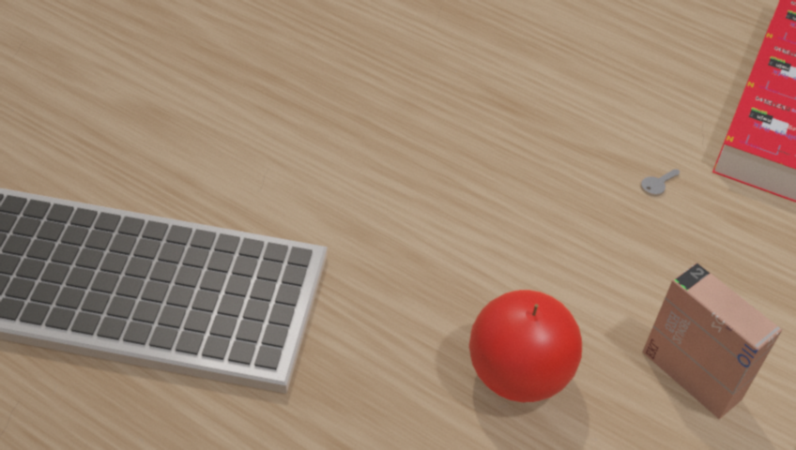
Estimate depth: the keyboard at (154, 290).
77.8 cm
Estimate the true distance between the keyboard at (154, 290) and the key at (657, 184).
42.8 cm
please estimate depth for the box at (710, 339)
72.5 cm
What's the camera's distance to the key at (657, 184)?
90.7 cm
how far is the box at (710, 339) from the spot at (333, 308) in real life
27.2 cm
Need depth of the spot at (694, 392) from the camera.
76.5 cm
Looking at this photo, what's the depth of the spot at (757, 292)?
83.9 cm
